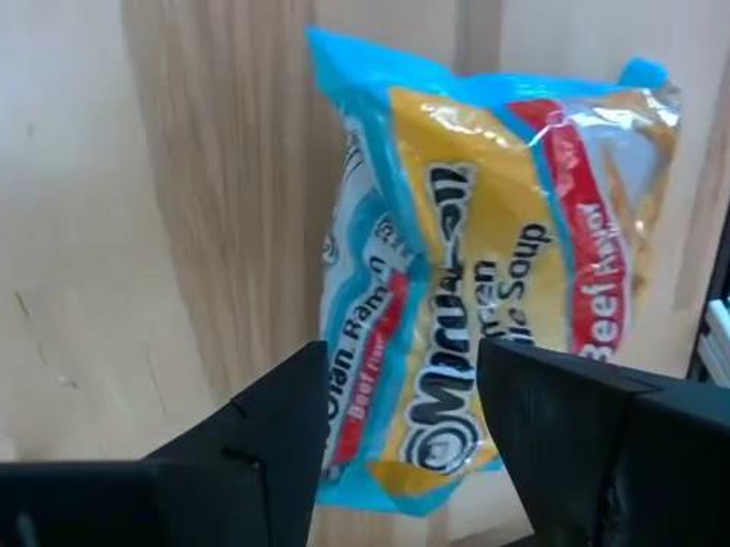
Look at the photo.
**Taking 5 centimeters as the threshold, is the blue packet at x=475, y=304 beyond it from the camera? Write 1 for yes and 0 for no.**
1

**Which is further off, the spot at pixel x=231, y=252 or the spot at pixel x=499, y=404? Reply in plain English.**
I'd go with the spot at pixel x=231, y=252.

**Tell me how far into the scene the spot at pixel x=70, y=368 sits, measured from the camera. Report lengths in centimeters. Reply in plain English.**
About 13.0 centimeters.

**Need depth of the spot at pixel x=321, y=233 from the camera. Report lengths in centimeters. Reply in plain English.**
It's roughly 14.7 centimeters from the lens.

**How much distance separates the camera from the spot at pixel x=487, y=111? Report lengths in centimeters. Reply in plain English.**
About 11.2 centimeters.

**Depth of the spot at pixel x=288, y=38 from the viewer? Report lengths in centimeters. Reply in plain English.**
It's 12.7 centimeters away.

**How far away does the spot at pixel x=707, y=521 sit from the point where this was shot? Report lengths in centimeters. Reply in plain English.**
Depth: 4.5 centimeters.

